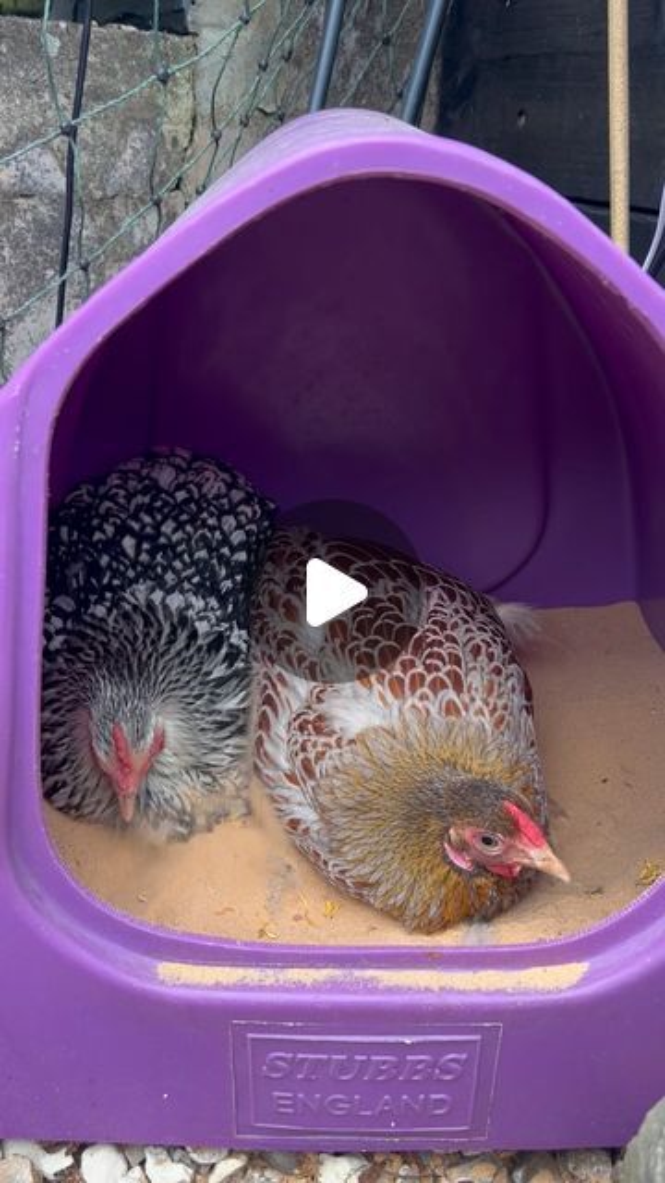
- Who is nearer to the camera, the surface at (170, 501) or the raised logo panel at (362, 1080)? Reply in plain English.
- The raised logo panel at (362, 1080) is nearer.
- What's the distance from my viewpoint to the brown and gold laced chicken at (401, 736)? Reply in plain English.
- About 1.15 m.
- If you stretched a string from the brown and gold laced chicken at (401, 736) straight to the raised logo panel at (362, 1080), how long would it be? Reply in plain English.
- About 0.23 m, straight-line.
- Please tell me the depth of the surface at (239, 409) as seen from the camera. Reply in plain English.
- The camera is 1.37 m from the surface at (239, 409).
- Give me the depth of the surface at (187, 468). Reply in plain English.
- Somewhere near 1.28 m.
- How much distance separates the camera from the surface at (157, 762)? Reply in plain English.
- Roughly 1.20 m from the viewpoint.
